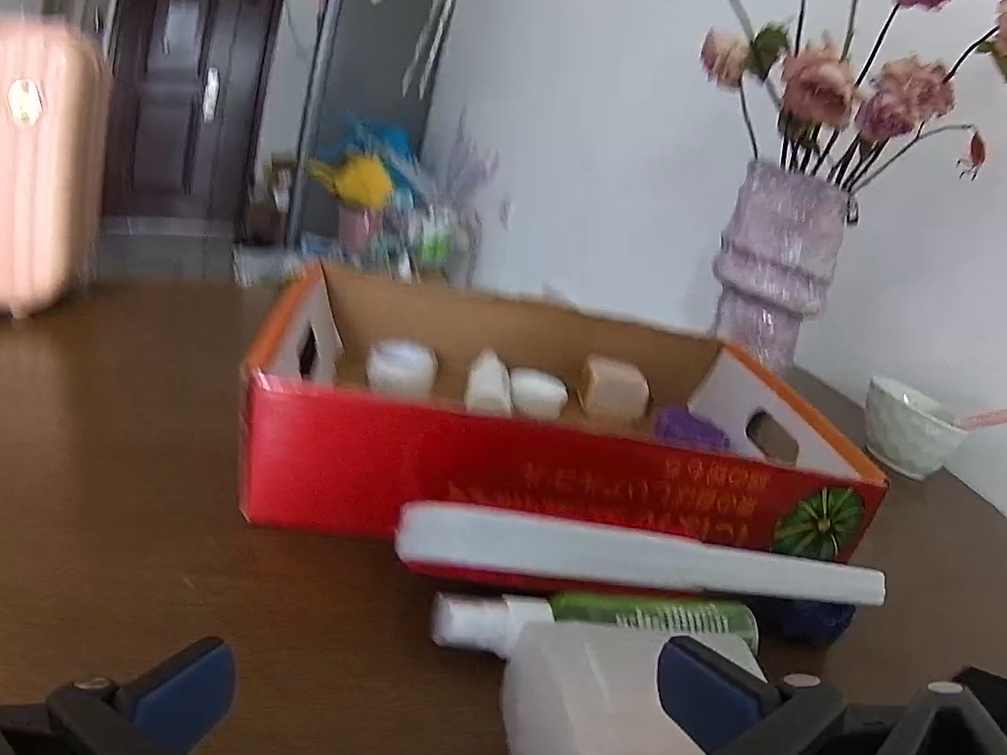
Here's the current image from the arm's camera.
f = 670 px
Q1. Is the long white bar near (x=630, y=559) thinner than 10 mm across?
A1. nope

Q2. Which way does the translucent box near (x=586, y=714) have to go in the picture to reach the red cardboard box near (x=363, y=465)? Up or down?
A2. up

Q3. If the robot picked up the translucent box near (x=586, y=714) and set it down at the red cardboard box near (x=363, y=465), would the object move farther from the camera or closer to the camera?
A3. farther

